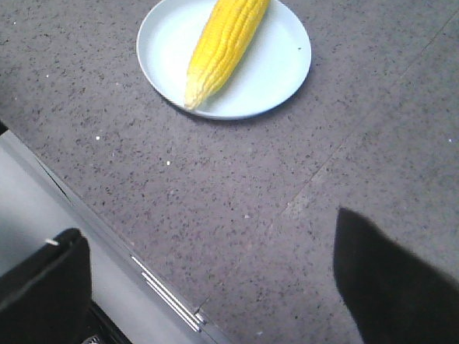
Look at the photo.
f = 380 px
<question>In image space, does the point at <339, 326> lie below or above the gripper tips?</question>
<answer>Below</answer>
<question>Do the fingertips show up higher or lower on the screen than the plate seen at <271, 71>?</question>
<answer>Lower</answer>
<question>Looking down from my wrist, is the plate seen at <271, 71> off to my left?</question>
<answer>No</answer>
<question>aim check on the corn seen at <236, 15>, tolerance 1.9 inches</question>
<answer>No</answer>
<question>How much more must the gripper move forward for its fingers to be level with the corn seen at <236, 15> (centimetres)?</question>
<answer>31.0 centimetres</answer>
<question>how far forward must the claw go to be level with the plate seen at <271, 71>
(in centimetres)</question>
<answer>32.0 centimetres</answer>
